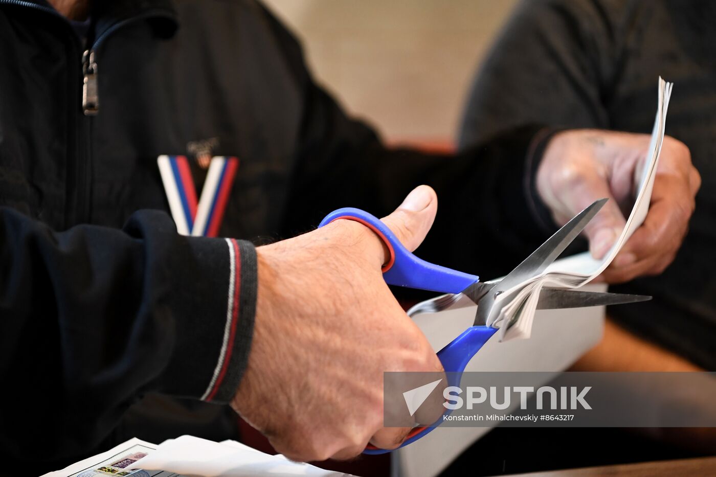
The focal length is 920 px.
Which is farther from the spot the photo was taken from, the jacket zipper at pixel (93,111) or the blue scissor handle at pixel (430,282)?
The jacket zipper.
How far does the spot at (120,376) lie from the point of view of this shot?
44.6 cm.
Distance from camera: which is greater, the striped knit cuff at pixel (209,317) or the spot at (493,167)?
The spot at (493,167).
